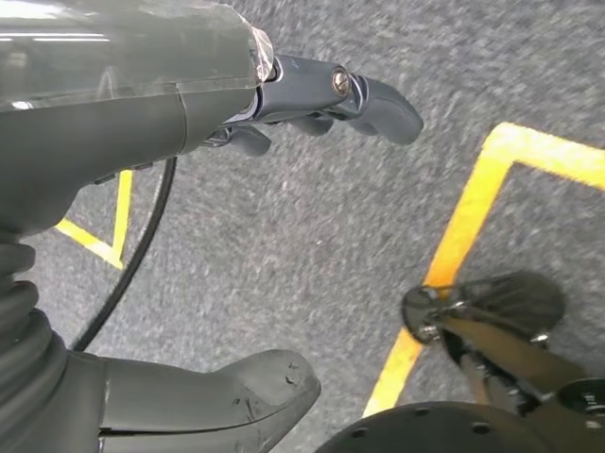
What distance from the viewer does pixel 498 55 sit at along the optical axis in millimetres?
493

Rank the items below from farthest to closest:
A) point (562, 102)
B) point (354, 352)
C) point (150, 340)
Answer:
point (150, 340)
point (354, 352)
point (562, 102)

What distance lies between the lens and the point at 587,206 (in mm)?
476

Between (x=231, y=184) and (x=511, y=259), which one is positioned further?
(x=231, y=184)

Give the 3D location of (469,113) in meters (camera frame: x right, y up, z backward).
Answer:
(0.216, 0.146, -0.523)

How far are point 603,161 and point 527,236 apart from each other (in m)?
0.120

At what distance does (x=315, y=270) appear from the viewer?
2.240 feet

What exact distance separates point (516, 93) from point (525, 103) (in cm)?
1.6

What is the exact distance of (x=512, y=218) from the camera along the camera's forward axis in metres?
0.519

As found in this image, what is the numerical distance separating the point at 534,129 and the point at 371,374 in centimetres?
43.7

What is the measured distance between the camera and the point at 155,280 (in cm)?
88.3

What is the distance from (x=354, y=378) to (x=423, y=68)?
495 millimetres

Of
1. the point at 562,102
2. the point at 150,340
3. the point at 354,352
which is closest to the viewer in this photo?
the point at 562,102

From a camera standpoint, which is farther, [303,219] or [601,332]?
[303,219]

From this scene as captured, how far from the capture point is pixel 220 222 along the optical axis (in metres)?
0.761

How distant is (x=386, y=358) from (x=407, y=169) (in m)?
0.301

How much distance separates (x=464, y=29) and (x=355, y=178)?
0.791 ft

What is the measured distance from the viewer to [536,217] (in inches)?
19.93

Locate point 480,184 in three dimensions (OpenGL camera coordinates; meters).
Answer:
(0.235, 0.055, -0.532)

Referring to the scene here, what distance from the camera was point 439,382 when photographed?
0.609 meters

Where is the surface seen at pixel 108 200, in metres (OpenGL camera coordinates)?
(-0.425, 0.057, -0.909)

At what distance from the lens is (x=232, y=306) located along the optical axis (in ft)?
2.581

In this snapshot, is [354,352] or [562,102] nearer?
[562,102]
